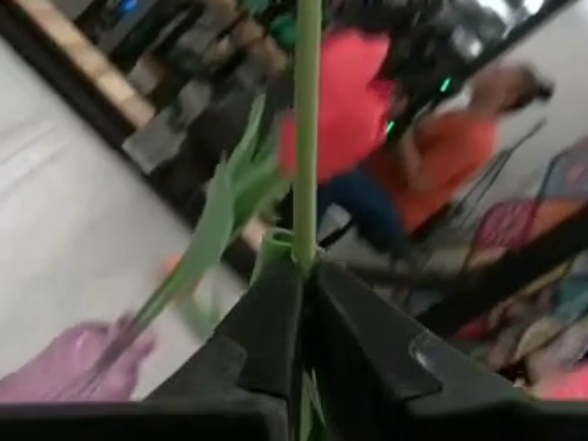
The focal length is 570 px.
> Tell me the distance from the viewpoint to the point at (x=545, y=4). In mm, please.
It's roughly 4612mm from the lens.
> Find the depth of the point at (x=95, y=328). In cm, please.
That's 34.8cm.
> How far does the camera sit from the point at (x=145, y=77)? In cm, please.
Close to 232.8cm.
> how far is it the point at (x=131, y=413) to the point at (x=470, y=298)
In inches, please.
They're about 29.6in apart.
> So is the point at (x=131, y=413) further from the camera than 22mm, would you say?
Yes
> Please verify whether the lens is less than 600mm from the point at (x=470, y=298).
No
